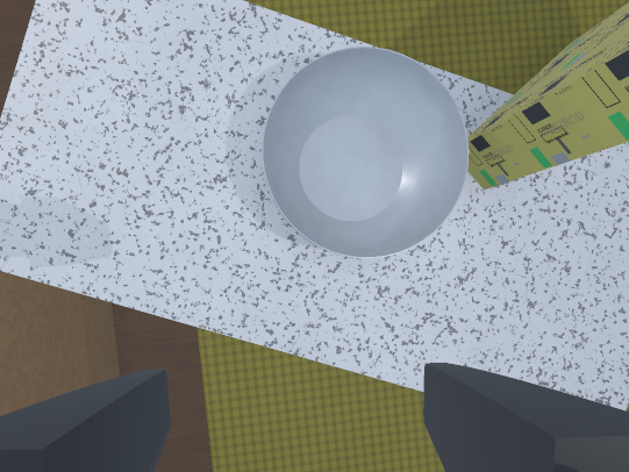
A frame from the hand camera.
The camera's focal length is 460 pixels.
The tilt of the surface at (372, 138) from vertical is 90 degrees.
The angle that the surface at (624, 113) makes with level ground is 90 degrees.
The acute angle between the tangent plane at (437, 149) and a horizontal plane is 56 degrees.
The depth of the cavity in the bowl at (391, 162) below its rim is 57mm.
